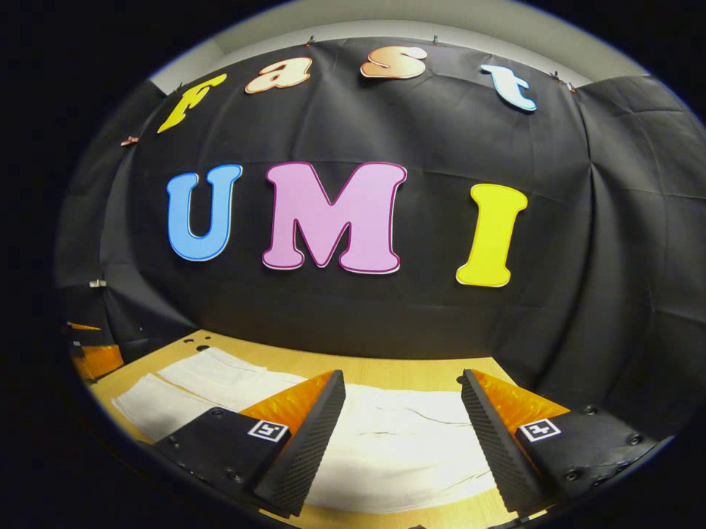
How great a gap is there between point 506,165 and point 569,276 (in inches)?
16.87

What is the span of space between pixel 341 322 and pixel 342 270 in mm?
175

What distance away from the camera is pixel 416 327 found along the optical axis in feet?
2.01

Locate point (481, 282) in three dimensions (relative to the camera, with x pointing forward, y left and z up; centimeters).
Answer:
(54.7, -33.2, -5.3)

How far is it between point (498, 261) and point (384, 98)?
1.968 feet

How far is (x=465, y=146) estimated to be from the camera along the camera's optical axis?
1.589ft

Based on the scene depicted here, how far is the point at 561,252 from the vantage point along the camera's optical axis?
1.619 feet

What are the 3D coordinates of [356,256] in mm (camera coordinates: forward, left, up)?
(563, -7, 23)

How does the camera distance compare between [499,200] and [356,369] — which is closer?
[499,200]

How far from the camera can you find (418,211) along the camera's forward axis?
0.53 m

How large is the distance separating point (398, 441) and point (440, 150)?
2.417 feet

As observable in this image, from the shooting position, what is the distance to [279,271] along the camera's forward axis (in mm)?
605

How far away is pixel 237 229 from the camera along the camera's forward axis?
591 mm

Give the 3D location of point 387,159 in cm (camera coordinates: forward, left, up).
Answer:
(51.4, -7.4, 28.7)

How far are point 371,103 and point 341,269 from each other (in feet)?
1.70

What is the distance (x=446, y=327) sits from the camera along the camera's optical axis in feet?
1.98

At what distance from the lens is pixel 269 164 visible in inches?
21.83

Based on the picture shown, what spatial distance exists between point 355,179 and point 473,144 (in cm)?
32.8

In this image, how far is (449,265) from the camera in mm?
548
